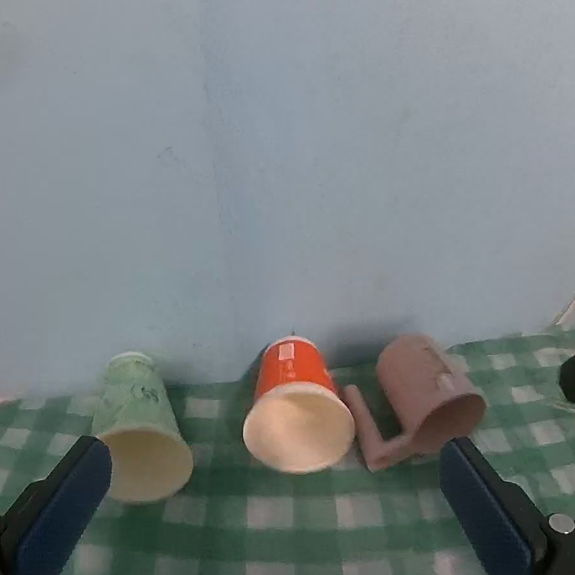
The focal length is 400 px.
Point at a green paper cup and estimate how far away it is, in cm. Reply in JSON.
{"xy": [133, 419], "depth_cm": 27.3}
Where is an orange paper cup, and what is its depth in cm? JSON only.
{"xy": [298, 428], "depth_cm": 31.8}
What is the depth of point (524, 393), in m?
0.36
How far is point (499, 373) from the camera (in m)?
0.39
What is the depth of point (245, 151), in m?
0.30
